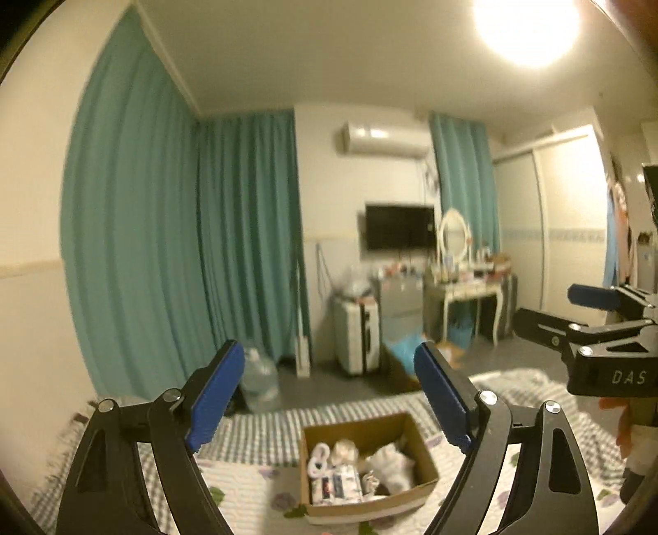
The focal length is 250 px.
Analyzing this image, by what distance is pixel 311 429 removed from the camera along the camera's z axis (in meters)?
0.389

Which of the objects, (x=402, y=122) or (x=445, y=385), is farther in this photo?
(x=402, y=122)

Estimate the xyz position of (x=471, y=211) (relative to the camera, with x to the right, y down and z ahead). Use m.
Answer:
(1.448, -0.664, 2.221)

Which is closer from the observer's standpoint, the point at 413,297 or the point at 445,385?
the point at 445,385

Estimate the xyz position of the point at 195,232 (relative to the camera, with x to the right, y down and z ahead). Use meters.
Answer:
(-1.038, -0.351, 1.782)

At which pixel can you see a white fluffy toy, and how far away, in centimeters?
[393, 465], 33.1 centimeters

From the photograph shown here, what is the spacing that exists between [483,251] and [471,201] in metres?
0.523

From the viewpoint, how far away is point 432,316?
82.89 inches

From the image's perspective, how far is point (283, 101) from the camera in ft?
6.095

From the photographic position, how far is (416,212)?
83.96 inches

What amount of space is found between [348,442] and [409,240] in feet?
6.519

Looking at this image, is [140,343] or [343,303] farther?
[343,303]

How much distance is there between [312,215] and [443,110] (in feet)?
5.771

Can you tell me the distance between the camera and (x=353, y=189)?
2.078 m

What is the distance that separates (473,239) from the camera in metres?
2.244

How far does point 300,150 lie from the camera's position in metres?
1.991

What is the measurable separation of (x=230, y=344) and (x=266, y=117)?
237.1cm

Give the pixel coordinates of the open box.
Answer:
(370, 465)

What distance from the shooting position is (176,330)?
4.231ft
